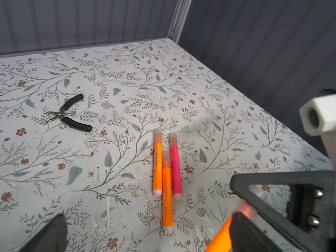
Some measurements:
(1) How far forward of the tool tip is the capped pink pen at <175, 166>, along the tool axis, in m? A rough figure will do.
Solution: 0.21
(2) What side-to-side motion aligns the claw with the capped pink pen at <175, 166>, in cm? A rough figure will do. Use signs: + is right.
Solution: 5
